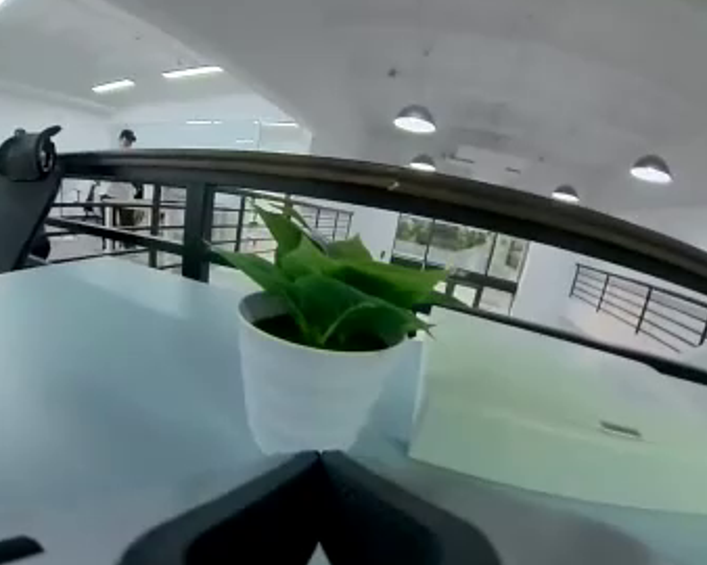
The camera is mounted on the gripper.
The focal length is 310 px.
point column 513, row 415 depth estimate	0.205 m.
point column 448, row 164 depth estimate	6.222 m.
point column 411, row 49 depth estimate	3.725 m.
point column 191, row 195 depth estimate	0.637 m.
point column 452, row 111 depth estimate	5.033 m.
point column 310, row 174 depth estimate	0.567 m.
